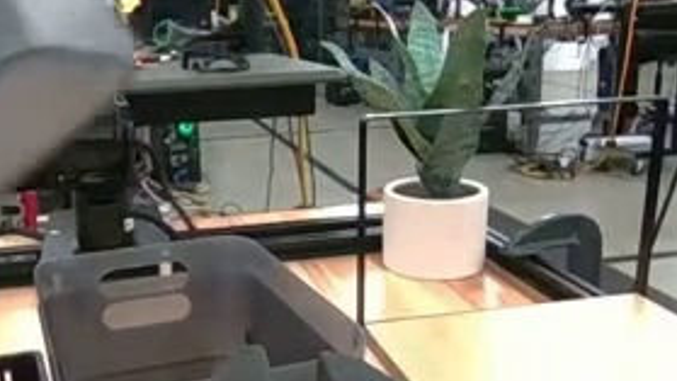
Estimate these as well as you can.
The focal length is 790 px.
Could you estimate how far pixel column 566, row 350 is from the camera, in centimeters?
53.4
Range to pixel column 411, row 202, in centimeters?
73.2
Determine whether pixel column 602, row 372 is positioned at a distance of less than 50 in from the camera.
yes
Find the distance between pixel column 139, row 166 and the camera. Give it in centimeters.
74.4
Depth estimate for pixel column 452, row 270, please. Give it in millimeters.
742
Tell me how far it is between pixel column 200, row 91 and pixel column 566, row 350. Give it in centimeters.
70.6
